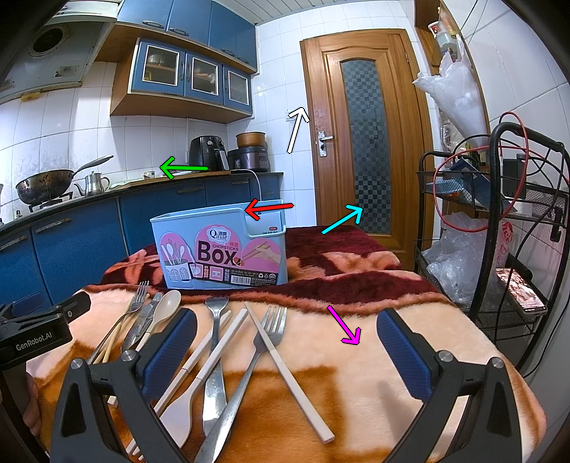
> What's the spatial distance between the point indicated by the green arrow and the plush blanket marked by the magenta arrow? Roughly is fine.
1.5 metres
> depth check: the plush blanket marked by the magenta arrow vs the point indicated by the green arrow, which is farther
the point indicated by the green arrow
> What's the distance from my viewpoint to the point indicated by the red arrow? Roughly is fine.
0.3 metres
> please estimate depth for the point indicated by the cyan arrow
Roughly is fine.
1.4 metres
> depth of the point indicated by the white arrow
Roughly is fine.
1.4 metres
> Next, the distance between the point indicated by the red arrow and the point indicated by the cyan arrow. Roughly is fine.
1.3 metres
